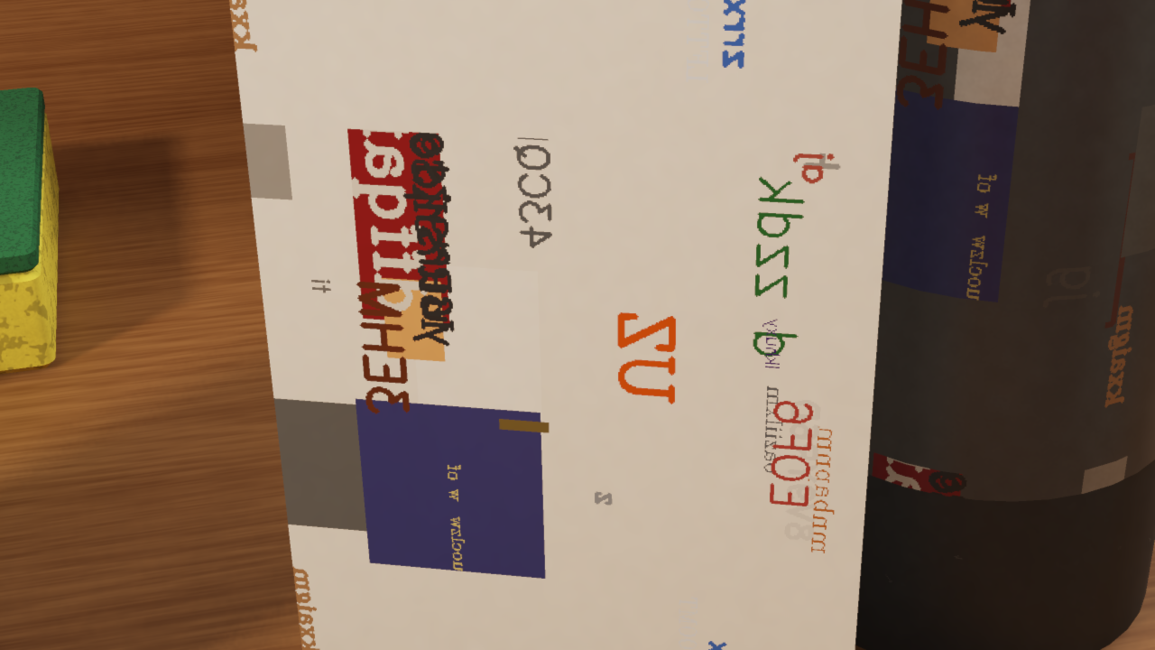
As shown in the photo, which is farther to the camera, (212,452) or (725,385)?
(212,452)

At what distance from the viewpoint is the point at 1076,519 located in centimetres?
33.2

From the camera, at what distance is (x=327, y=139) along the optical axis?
10.43 inches

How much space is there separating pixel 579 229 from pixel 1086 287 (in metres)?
0.096

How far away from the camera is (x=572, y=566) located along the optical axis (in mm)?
295

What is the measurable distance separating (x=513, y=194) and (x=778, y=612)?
82mm

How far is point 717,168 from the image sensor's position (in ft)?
0.842

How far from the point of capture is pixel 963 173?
0.984 feet

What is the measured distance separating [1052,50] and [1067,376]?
0.061 m

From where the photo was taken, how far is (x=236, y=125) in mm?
594

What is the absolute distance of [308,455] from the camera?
0.293m

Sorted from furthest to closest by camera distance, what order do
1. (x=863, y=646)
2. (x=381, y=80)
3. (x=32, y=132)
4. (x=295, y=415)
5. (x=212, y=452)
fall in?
(x=32, y=132) → (x=212, y=452) → (x=863, y=646) → (x=295, y=415) → (x=381, y=80)

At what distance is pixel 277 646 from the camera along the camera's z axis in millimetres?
358

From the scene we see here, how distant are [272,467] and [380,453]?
5.15 inches

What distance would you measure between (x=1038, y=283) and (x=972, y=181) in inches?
0.87

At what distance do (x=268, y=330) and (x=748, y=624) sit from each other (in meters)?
0.090

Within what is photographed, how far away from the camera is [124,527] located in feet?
1.295

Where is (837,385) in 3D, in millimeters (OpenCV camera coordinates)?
(39, 9, 270)

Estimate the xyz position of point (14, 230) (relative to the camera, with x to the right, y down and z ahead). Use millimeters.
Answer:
(-139, -23, 448)

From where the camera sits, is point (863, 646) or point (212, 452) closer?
point (863, 646)

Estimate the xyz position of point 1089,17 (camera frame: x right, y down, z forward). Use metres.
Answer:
(0.080, -0.048, 0.284)

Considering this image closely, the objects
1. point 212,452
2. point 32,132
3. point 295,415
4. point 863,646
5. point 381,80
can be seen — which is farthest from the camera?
point 32,132
